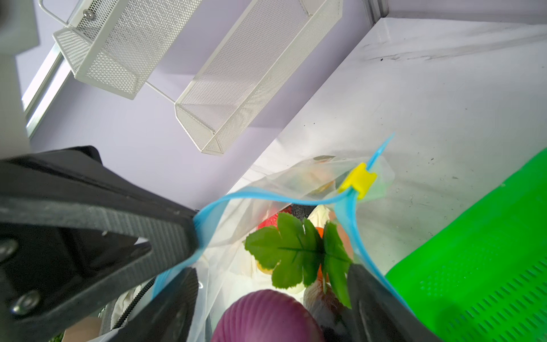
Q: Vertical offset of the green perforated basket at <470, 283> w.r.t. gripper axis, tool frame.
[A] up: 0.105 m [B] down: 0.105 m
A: [B]
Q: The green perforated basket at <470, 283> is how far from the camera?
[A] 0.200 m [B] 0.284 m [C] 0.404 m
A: [A]
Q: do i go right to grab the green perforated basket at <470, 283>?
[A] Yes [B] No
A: [A]
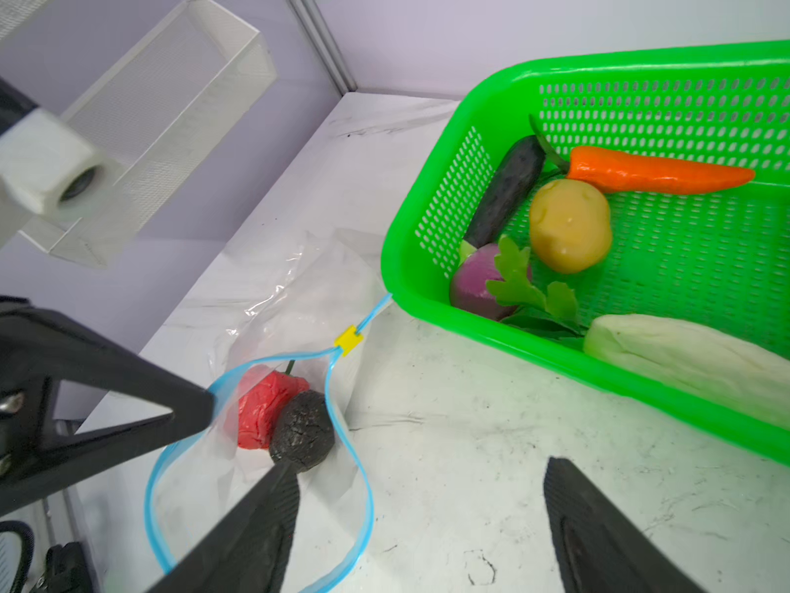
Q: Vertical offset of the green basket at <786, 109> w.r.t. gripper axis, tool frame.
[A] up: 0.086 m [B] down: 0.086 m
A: [A]
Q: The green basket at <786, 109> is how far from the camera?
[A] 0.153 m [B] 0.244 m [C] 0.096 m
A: [B]
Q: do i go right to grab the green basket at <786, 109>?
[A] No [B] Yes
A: [B]
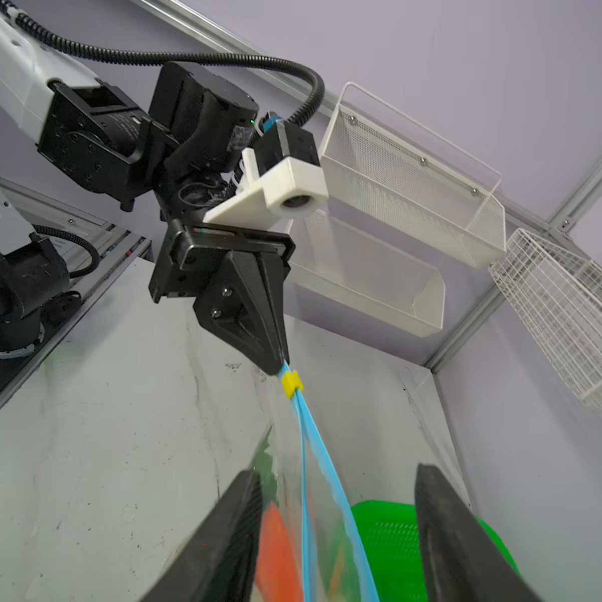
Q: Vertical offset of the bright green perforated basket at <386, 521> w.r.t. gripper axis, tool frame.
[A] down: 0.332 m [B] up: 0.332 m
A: [A]
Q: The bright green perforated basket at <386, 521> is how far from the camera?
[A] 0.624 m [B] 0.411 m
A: [B]
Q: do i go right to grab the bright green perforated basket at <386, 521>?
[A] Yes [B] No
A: [A]
